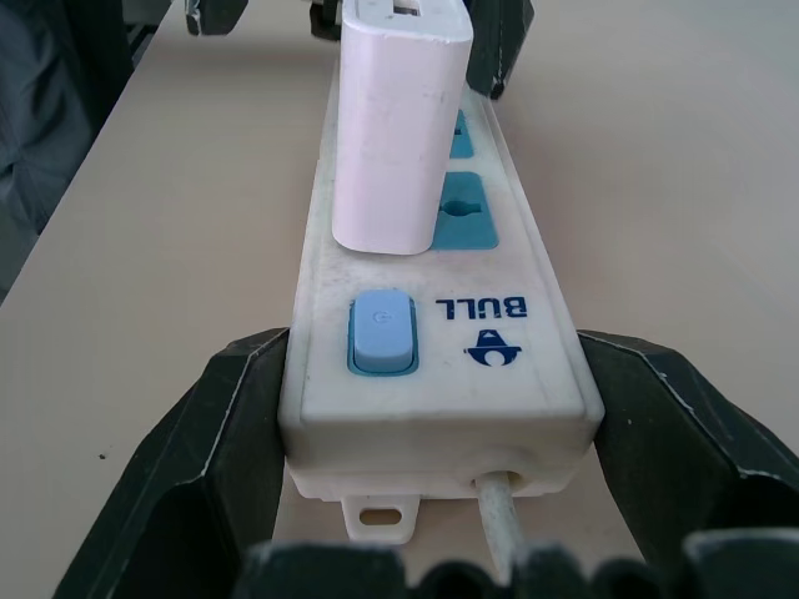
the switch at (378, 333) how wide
12 mm.

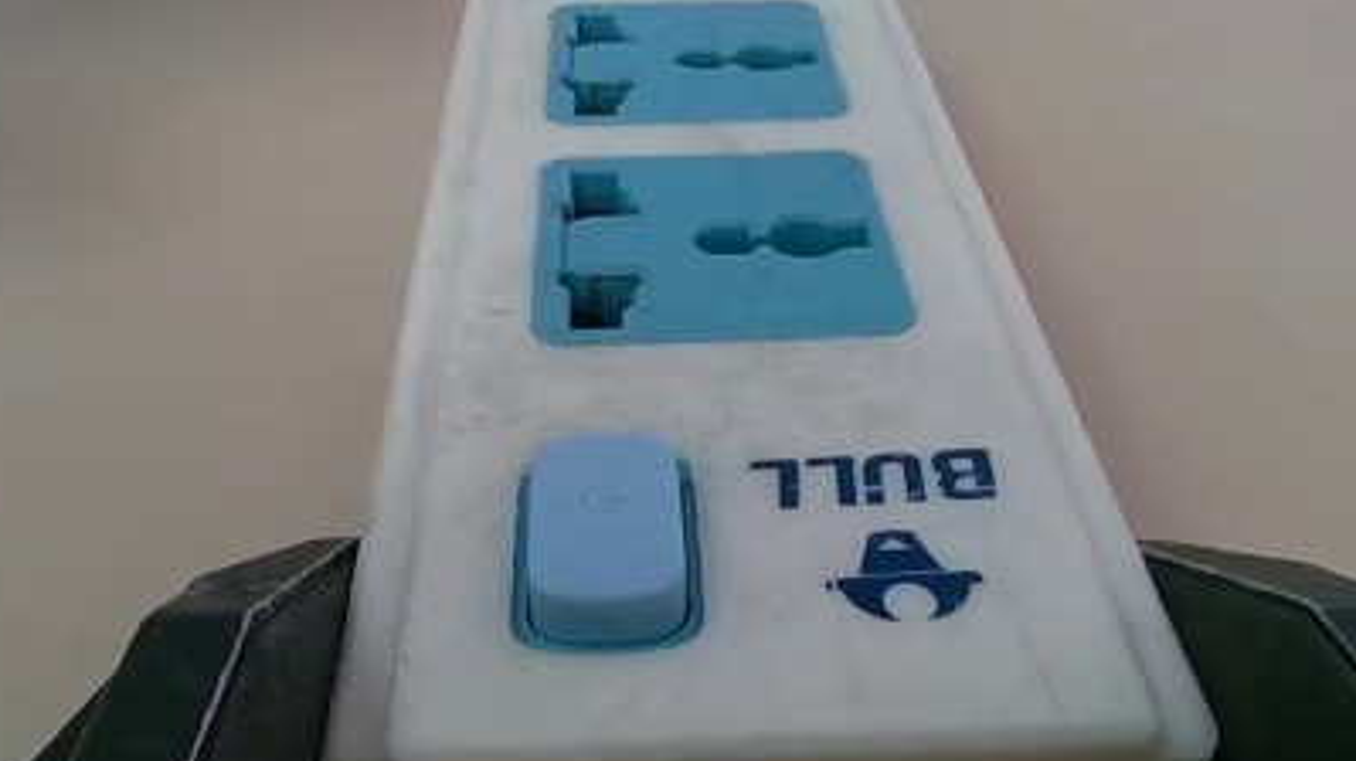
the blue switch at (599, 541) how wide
11 mm.

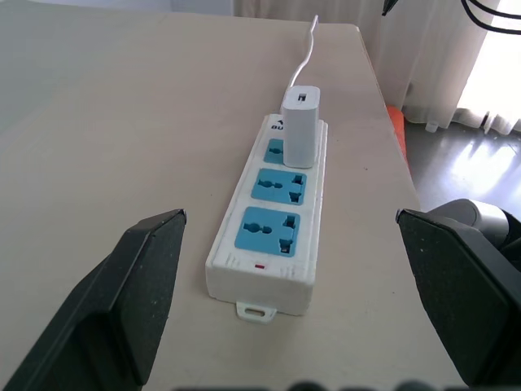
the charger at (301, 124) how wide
20 mm.

